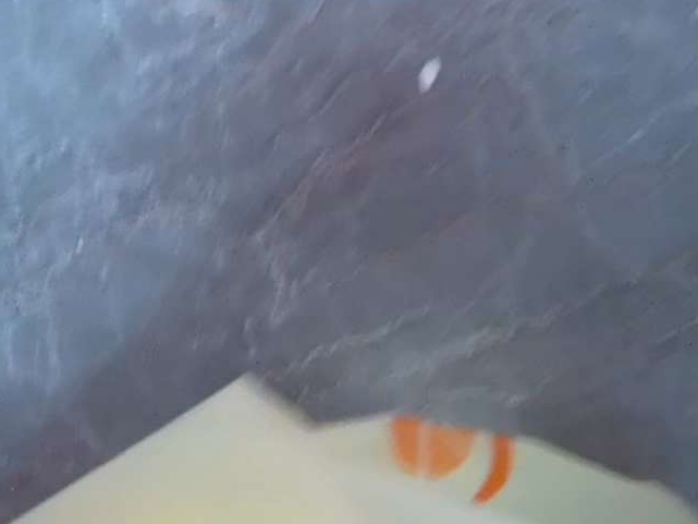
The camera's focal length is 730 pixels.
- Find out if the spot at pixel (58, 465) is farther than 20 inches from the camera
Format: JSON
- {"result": false}
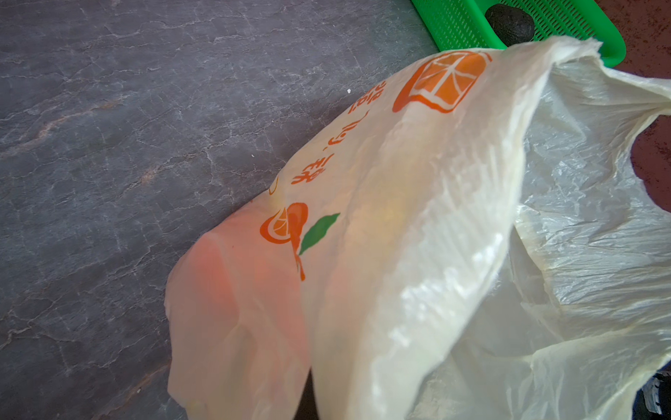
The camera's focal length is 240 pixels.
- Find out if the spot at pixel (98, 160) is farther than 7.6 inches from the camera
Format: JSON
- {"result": true}
